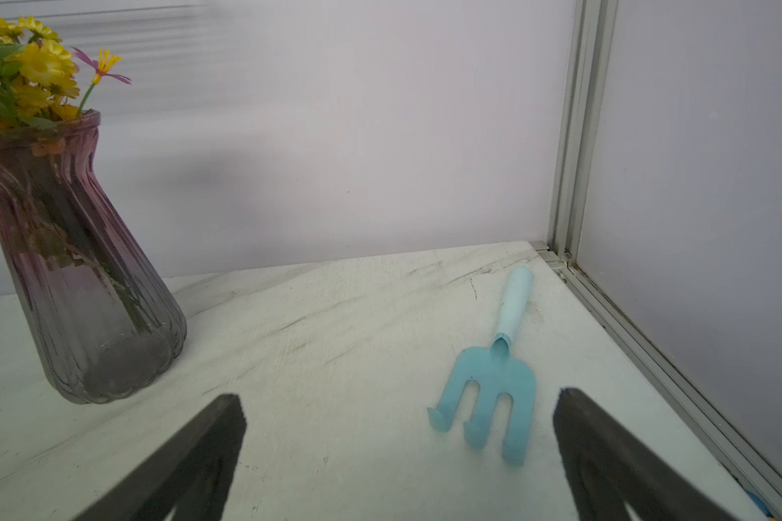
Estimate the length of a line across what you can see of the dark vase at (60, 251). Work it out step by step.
Actual span ≈ 21.9 cm
Edges: (9, 130), (121, 397)
Apparent span = √((121 - 9)² + (397 - 130)²) = 290 px
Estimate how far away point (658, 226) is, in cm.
34.8
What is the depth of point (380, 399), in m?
0.278
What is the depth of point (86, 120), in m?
0.239
